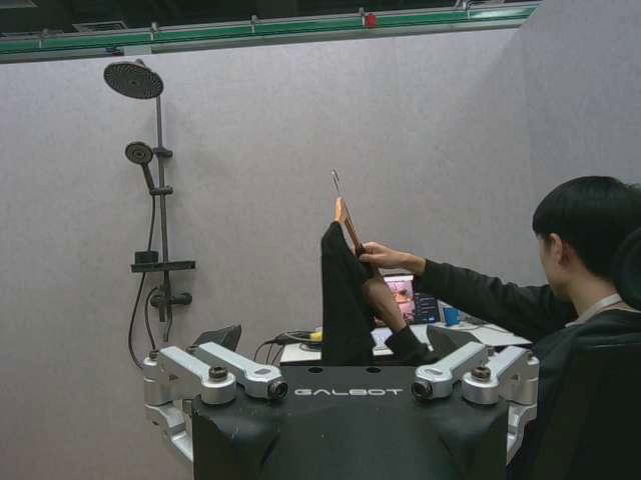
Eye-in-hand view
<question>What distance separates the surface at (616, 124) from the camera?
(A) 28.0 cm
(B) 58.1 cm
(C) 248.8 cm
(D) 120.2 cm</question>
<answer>(D)</answer>
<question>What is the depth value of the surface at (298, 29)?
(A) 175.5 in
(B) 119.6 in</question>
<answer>(B)</answer>
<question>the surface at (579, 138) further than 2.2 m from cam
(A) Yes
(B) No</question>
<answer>(B)</answer>
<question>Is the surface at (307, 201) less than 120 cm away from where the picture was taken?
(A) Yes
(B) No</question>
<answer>(B)</answer>
